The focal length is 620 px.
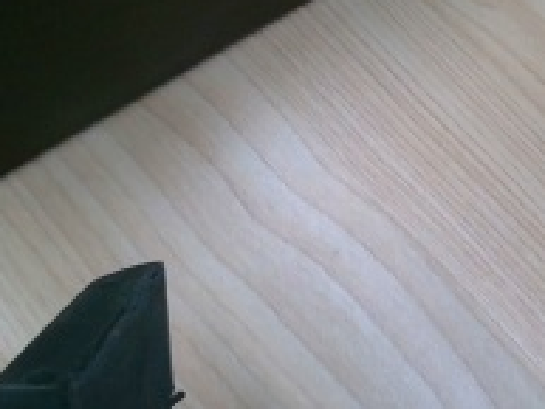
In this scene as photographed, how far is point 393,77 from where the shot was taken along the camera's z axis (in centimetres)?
20.2

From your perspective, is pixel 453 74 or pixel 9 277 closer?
pixel 9 277

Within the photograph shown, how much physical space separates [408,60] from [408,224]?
0.06 meters

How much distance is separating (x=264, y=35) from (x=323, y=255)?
0.08 metres

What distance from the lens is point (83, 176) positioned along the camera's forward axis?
0.17 m

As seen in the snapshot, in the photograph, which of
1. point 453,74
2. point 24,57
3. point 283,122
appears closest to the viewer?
point 24,57

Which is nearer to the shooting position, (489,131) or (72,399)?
(72,399)

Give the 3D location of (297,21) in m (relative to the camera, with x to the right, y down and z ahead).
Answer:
(0.009, -0.059, 0.205)

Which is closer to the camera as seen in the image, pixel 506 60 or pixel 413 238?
pixel 413 238

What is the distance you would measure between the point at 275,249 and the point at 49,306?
58mm

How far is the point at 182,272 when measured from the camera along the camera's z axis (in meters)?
0.16

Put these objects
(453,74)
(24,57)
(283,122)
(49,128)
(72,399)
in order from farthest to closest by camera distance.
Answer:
(453,74), (283,122), (49,128), (24,57), (72,399)

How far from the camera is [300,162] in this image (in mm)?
181

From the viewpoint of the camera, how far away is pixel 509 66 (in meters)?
0.21

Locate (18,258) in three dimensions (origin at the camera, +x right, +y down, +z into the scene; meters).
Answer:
(-0.061, 0.013, 0.154)

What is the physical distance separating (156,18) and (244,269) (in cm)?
6.7

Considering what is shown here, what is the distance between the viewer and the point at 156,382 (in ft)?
0.29

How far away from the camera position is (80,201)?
16.4cm

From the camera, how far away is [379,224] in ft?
0.58

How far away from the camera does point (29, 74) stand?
0.469 feet

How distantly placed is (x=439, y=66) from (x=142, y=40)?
10.0 cm

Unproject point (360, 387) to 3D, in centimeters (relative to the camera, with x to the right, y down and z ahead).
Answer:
(2.3, 4.7, 15.3)

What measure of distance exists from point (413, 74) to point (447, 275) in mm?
71
